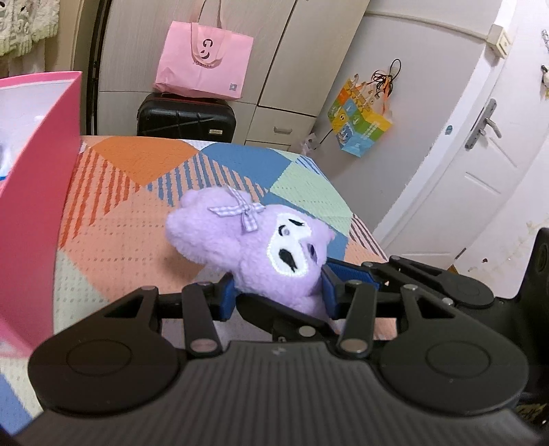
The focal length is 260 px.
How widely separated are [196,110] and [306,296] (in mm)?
823

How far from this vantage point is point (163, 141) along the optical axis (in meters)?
0.35

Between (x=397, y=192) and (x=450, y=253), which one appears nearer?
(x=397, y=192)

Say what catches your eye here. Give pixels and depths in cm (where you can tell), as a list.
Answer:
- patchwork blanket [113, 247]: 19.6 cm
- pink box [38, 192]
- purple plush toy [254, 247]: 13.0 cm

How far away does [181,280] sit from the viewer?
0.661ft

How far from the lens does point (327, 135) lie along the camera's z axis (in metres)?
1.20

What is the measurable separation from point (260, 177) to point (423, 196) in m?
0.74

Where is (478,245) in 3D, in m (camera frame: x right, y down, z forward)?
(1.275, 0.216, 1.242)

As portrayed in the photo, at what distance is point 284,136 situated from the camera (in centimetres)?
126.4

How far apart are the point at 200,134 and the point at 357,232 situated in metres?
0.68

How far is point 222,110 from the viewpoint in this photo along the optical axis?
84.8 cm

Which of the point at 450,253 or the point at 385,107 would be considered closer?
the point at 385,107

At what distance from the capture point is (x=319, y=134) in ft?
4.13

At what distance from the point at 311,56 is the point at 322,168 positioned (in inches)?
21.47

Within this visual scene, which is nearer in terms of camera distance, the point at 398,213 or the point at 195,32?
the point at 195,32

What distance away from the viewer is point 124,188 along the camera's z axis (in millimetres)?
252

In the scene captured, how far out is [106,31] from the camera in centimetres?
58.6

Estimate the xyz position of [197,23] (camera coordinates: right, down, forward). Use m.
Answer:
(-0.280, -0.659, 0.684)
